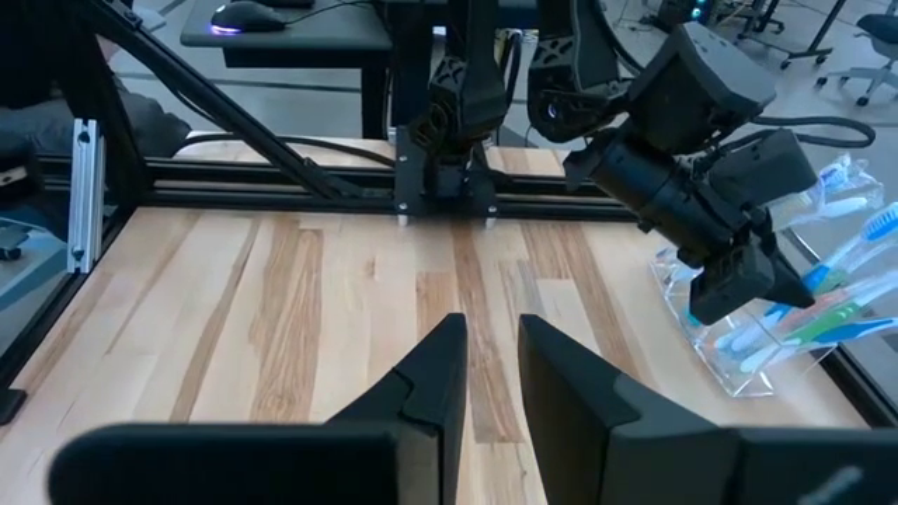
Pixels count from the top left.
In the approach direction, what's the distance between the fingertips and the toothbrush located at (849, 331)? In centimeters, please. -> 21.1 cm.
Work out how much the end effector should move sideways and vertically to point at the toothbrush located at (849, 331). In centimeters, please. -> 29.8 cm right, then 12.4 cm down.
